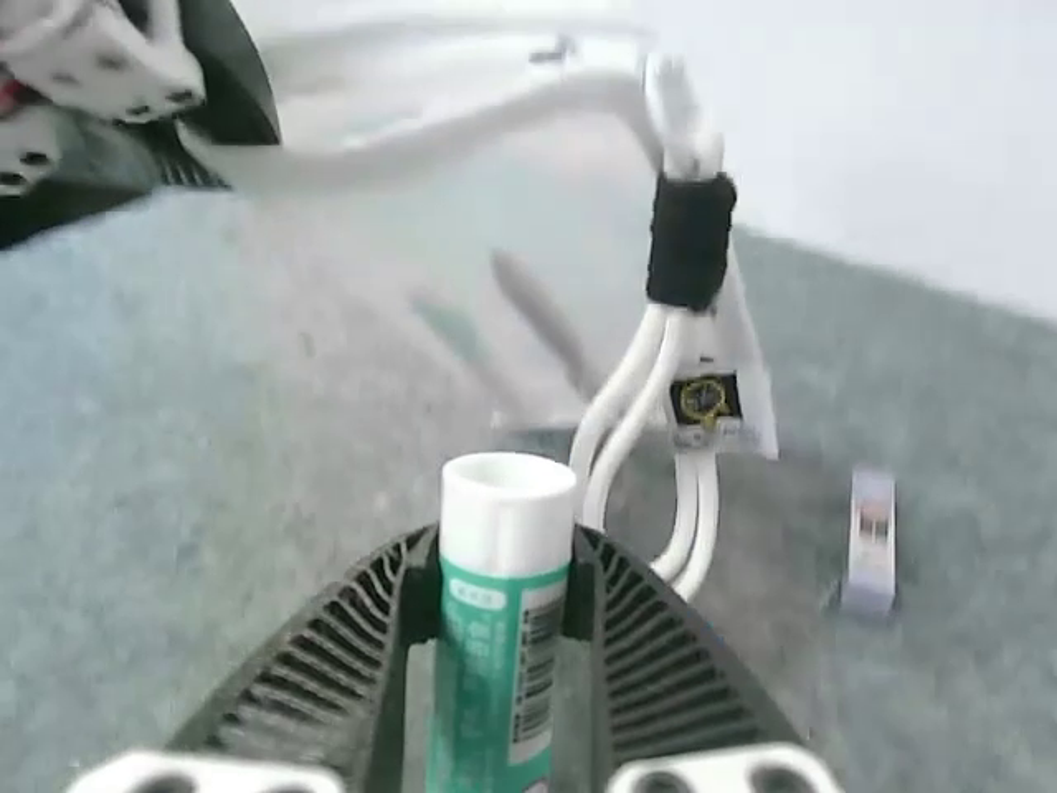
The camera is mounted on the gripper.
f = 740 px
**Question:** distance camera the grey block at pixel x=869, y=536
**Answer:** Close to 27 centimetres.

